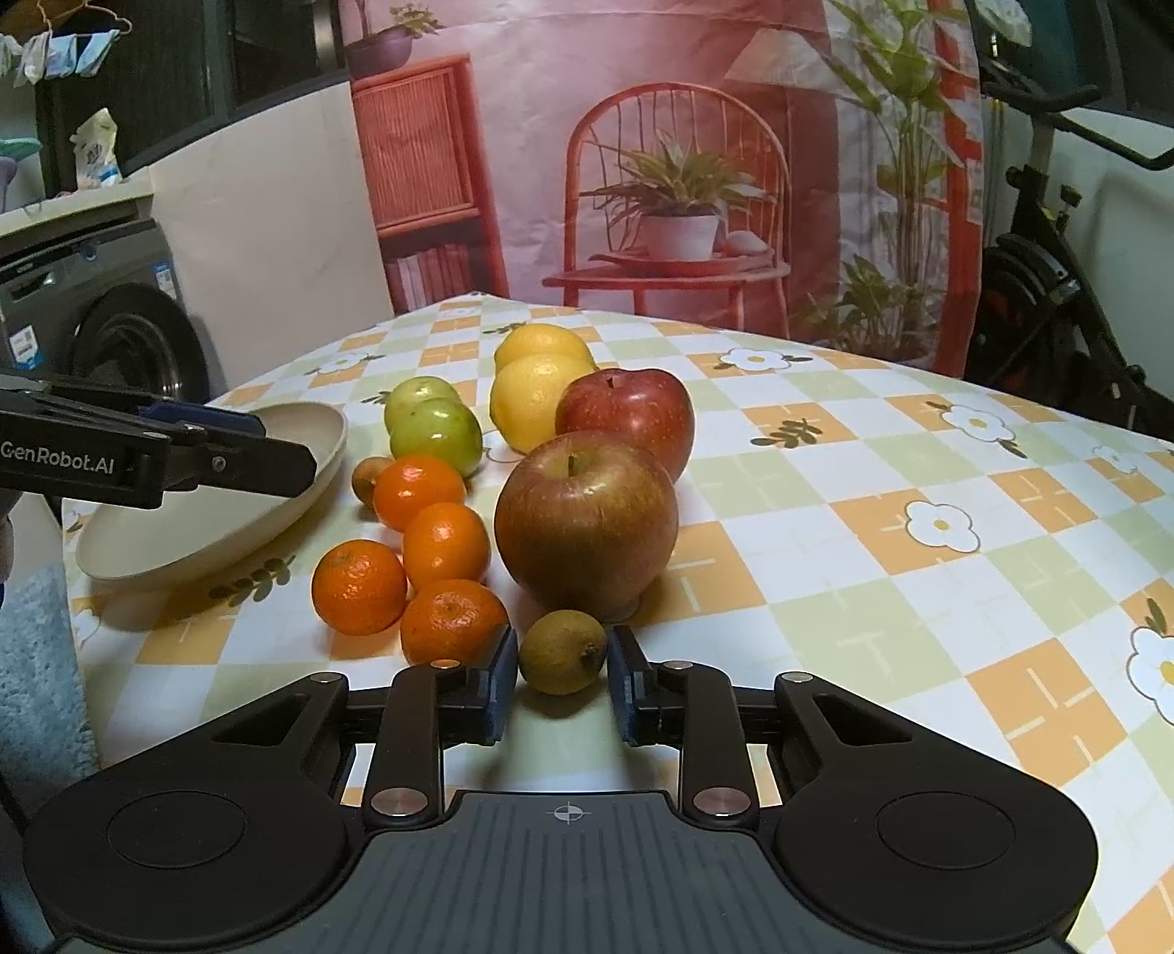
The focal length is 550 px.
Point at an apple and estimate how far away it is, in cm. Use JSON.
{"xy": [585, 518], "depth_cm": 16.6}
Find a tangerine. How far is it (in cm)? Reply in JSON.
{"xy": [360, 584], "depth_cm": 19.2}
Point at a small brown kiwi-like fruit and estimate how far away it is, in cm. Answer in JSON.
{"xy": [564, 647], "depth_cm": 14.6}
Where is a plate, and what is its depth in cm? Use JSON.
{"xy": [205, 528], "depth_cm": 28.0}
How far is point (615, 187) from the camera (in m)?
0.82
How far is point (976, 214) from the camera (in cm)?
79.2
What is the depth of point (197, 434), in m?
0.14
